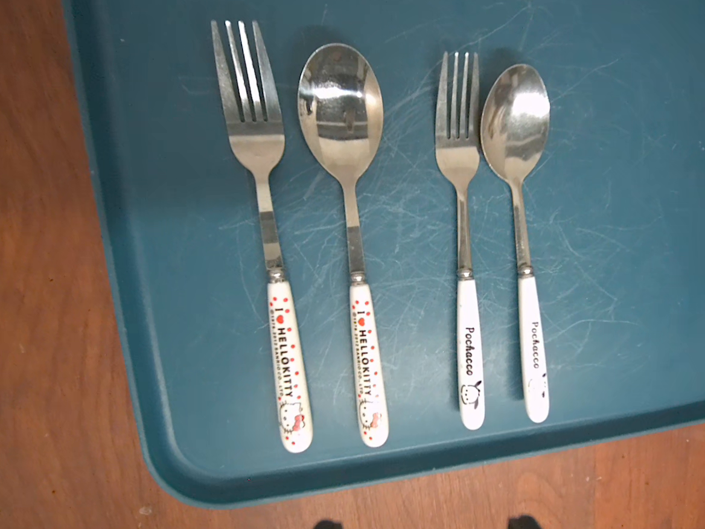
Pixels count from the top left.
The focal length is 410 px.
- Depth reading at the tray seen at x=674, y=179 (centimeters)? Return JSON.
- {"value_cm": 21.2}
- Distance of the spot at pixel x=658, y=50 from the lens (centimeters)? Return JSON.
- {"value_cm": 20.1}
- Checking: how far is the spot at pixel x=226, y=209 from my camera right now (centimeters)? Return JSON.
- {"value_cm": 20.1}
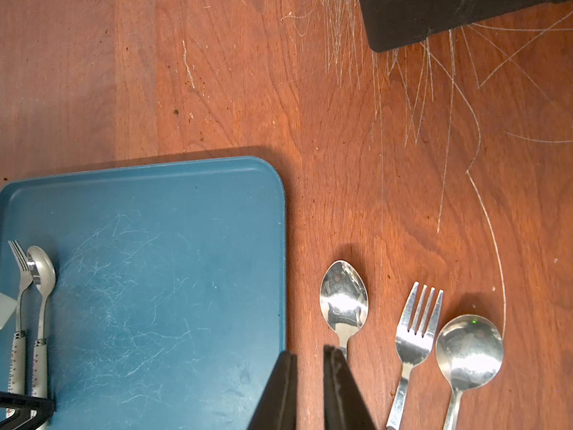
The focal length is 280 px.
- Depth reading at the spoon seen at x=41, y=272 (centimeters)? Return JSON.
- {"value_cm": 32.4}
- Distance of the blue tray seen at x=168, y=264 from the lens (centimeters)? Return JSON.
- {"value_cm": 27.1}
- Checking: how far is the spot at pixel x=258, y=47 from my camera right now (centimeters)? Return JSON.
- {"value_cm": 25.1}
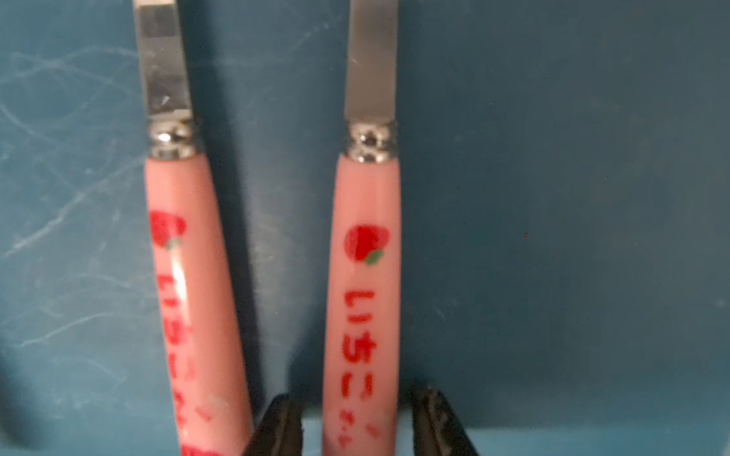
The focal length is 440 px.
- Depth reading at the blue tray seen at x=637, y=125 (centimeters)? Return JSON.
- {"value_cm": 7.4}
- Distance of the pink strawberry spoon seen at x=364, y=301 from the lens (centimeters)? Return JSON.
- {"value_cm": 8.0}
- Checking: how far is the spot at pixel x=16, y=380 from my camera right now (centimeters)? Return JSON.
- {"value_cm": 10.7}
